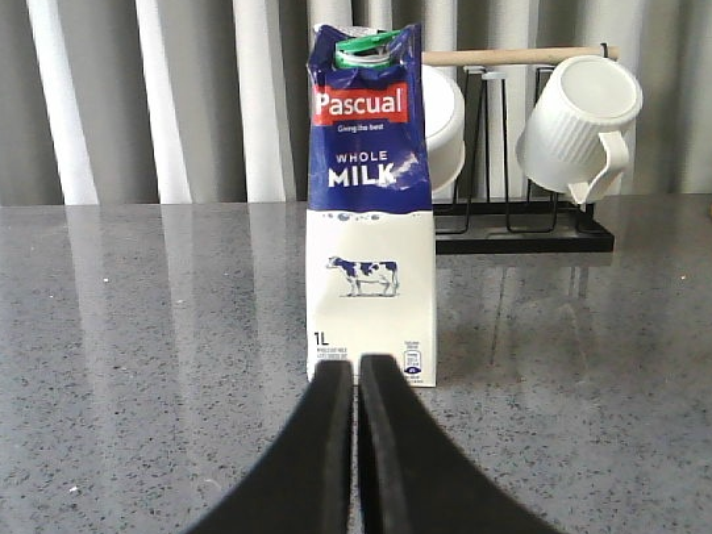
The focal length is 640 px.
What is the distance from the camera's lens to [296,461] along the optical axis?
0.08 metres

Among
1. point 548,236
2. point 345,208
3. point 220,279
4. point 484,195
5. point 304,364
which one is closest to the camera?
point 345,208

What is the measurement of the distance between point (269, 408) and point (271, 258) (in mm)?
246

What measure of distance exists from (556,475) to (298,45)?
579 mm

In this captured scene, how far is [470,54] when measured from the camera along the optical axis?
22.98 inches

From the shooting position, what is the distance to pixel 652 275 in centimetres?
52.9

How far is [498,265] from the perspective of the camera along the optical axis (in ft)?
1.82

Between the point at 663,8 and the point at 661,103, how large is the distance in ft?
0.35

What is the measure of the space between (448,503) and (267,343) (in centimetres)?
37.2

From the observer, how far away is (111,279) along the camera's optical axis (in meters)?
0.56

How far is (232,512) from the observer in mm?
70

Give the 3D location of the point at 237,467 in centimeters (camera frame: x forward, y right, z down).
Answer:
(31.7, -5.7, 9.6)

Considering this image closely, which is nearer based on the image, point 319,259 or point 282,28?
point 319,259

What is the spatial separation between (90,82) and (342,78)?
1.742 ft

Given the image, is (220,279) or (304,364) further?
(220,279)

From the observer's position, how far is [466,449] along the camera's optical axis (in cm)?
32.5

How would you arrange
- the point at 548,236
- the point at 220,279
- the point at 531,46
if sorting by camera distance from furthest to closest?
the point at 531,46 → the point at 548,236 → the point at 220,279

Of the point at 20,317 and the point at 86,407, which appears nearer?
the point at 86,407

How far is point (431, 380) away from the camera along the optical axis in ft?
1.21

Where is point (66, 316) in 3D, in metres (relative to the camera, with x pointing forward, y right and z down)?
(0.487, -0.214, 0.036)

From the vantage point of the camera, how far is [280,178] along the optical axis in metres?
0.76

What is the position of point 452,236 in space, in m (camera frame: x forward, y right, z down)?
(0.607, 0.091, -0.029)

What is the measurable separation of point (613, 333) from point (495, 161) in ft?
1.13
